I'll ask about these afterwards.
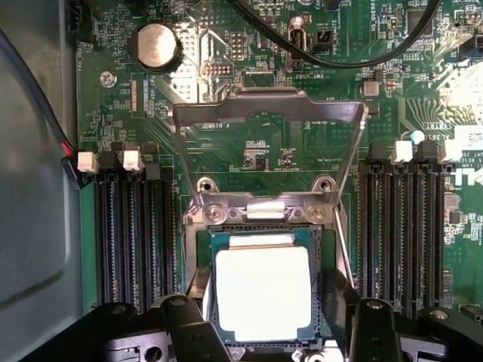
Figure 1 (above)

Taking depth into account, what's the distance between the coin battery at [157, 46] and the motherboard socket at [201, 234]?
9.1 cm
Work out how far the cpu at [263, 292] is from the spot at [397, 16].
14.2 cm
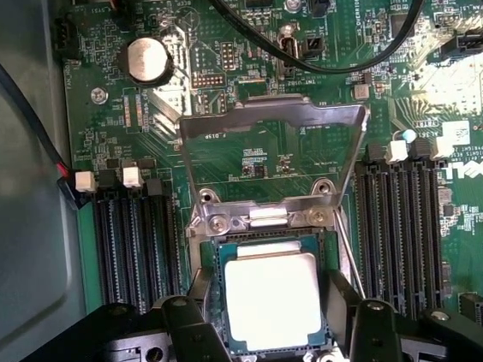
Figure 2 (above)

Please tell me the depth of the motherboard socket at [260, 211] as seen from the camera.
15.7 cm
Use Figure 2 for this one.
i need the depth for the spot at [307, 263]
15.5 cm
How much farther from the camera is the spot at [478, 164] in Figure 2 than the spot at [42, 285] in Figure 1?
2.2 cm
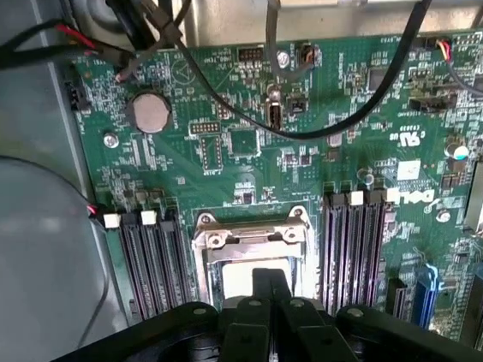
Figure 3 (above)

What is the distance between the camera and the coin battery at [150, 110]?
17.6 cm
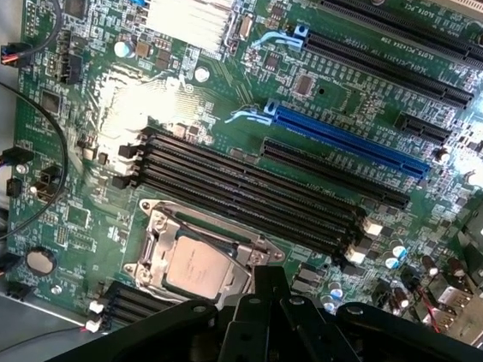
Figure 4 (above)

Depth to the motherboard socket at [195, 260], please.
22.8 cm
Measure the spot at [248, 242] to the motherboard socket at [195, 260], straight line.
3.8 cm
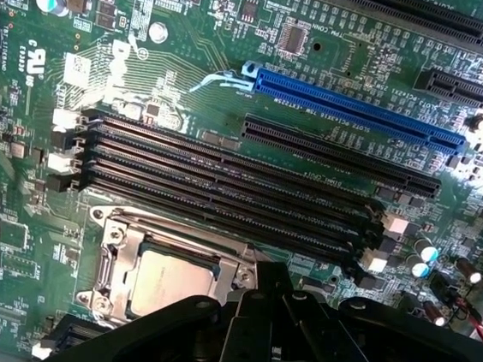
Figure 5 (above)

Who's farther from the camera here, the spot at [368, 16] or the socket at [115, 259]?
the socket at [115, 259]
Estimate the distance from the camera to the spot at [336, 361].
7.4 cm
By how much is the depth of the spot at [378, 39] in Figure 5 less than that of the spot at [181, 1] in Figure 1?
2.4 cm
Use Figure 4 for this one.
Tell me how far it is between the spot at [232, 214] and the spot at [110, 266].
10.7 cm
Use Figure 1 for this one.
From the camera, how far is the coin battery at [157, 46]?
15.8 cm
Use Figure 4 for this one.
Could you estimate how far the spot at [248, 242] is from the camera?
22.5 cm
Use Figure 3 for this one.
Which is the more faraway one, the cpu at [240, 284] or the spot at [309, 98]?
the cpu at [240, 284]
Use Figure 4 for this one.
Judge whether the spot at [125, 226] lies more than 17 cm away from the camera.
yes
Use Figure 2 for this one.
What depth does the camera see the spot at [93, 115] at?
16.1 cm
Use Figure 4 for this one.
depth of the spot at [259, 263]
22.5 cm
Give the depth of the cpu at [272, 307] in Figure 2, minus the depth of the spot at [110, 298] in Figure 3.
-5.7 cm
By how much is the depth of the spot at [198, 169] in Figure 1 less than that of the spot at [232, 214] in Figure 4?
5.4 cm
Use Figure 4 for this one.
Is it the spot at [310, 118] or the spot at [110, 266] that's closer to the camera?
the spot at [310, 118]
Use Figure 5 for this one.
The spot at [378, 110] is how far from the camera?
13.7 cm
